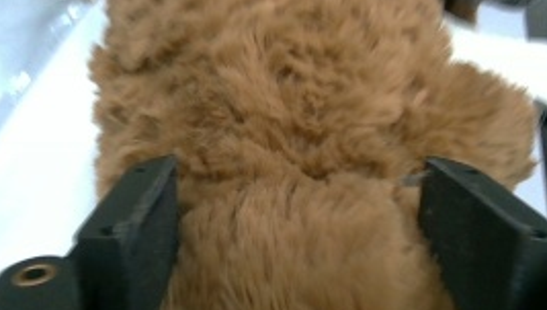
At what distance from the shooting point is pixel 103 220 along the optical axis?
7.3cm

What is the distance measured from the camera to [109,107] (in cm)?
15.4

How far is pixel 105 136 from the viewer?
0.152 m

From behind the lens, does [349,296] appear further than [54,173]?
No

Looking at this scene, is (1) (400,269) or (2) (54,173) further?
(2) (54,173)

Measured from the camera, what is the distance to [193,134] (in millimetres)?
124

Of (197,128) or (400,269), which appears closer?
(400,269)

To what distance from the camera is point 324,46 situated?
0.474ft

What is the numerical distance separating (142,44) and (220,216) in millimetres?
81

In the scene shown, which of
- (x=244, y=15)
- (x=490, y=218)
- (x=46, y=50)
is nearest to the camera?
(x=490, y=218)

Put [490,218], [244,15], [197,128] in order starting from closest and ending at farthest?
[490,218] < [197,128] < [244,15]

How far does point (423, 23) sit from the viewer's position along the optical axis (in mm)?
157

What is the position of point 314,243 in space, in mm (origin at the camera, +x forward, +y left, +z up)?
(93, -8, -18)

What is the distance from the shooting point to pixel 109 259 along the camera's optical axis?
2.67 inches

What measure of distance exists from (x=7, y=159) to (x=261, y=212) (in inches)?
8.00

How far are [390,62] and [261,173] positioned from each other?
0.057 metres

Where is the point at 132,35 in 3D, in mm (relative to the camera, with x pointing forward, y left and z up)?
(158, 51, 43)

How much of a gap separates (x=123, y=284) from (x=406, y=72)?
106mm

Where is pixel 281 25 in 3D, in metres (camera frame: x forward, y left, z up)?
(0.145, -0.003, 0.042)

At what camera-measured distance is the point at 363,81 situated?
133 mm

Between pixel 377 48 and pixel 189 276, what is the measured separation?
91 millimetres

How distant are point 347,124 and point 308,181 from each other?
0.024 metres

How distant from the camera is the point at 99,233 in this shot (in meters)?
0.069
